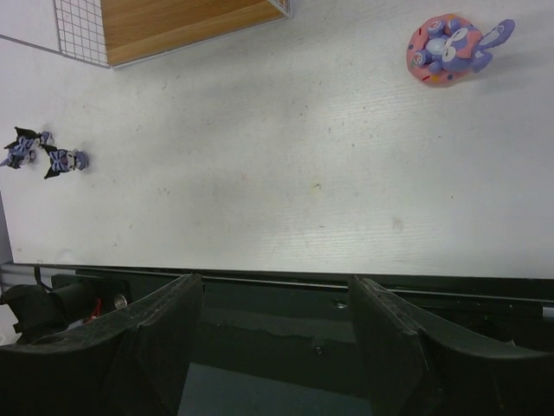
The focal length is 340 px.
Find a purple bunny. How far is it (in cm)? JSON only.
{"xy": [459, 52], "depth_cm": 27.9}
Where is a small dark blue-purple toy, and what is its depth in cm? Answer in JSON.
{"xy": [64, 160], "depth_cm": 52.8}
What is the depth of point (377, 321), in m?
0.102
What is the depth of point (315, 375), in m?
0.440
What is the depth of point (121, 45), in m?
0.480
